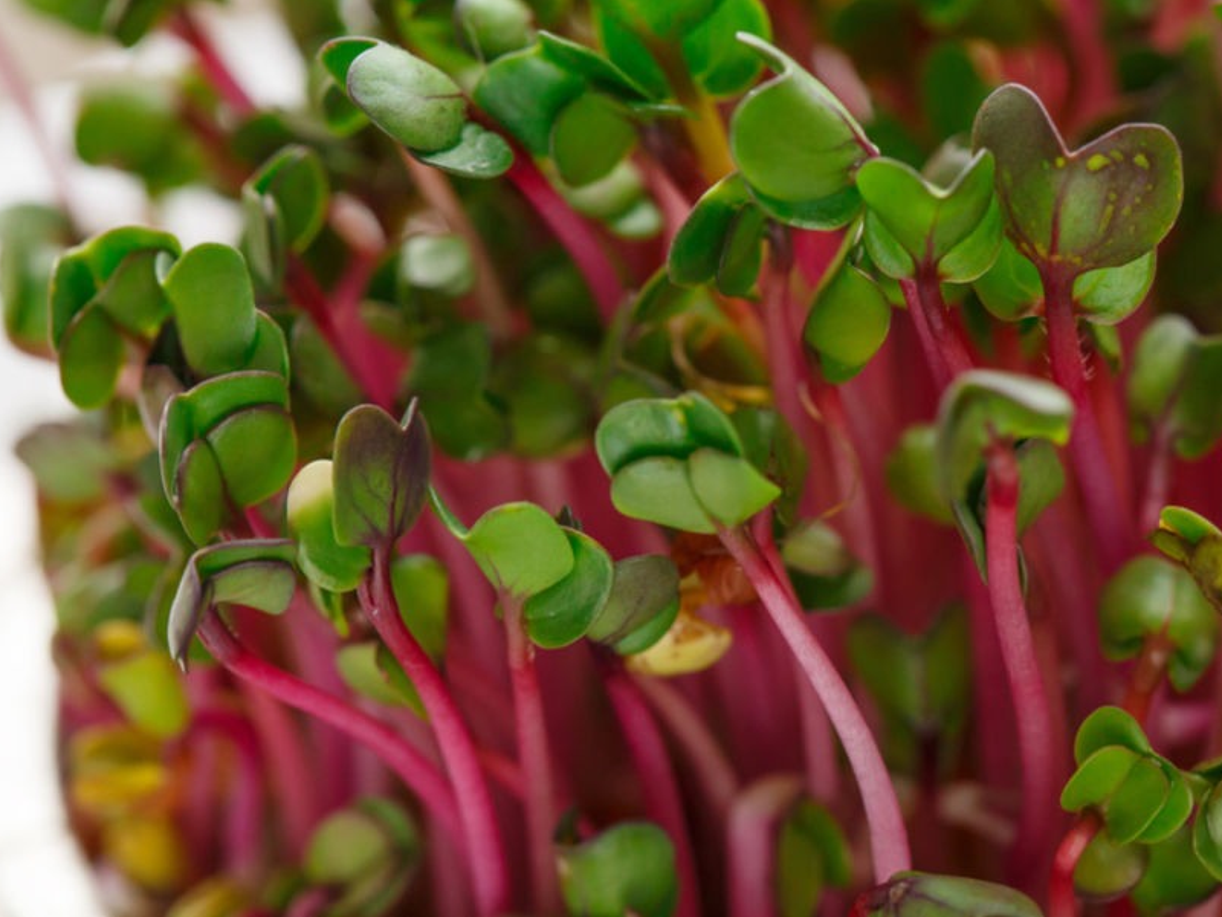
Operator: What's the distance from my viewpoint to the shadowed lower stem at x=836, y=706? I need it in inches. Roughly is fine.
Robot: 5
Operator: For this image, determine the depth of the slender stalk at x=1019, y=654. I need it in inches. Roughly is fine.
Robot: 4
